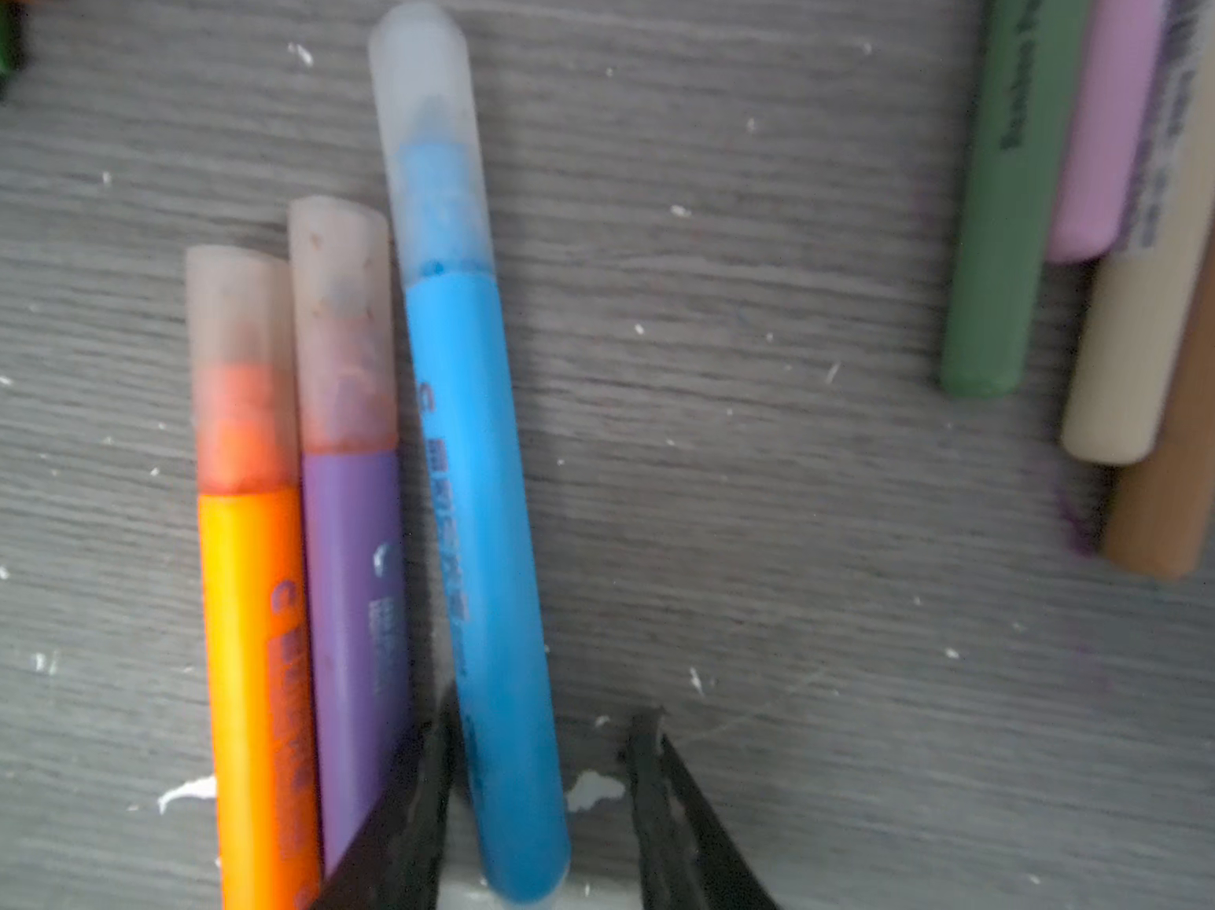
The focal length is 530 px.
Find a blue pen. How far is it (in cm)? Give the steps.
Position in the image: (473, 497)
Edges: (426, 458), (519, 446)
Apparent span = sqrt((519 - 426)^2 + (458 - 446)^2) = 94 px
Actual span ≈ 1.4 cm
Distance from the camera = focal length * actual span / apparent span = 530 * 1.4 / 94 = 7.9 cm
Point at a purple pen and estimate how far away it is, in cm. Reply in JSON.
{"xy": [351, 578], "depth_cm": 8.5}
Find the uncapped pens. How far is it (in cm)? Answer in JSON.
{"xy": [1128, 293], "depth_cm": 7.9}
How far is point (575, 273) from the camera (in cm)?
9.1
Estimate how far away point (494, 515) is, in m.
0.081
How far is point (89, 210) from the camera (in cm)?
9.4
